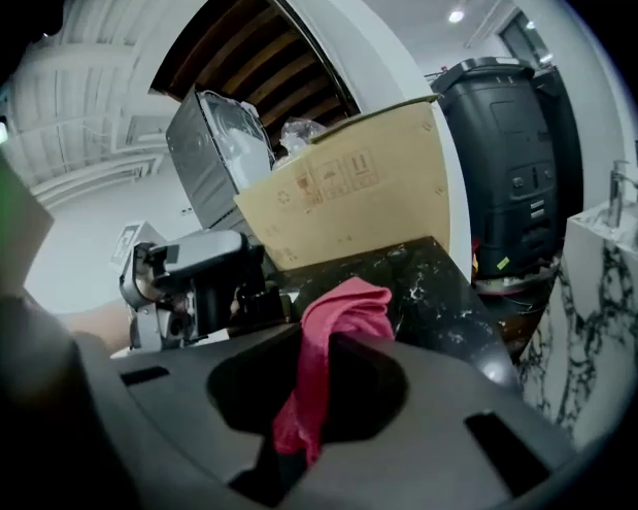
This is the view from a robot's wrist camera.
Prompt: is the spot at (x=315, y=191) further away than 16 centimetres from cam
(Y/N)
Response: Y

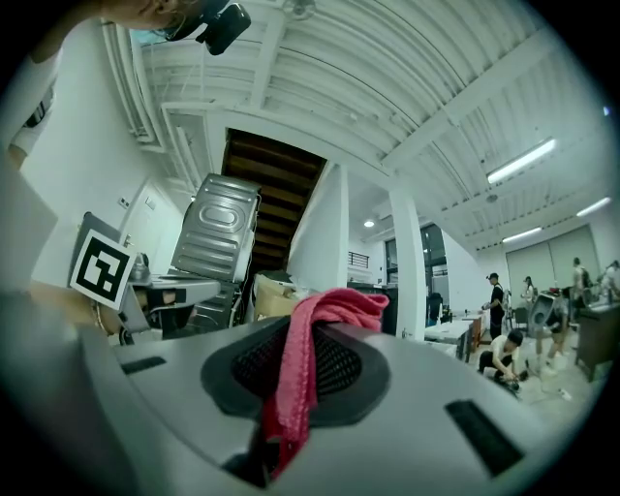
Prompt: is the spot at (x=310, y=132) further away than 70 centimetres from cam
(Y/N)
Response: Y

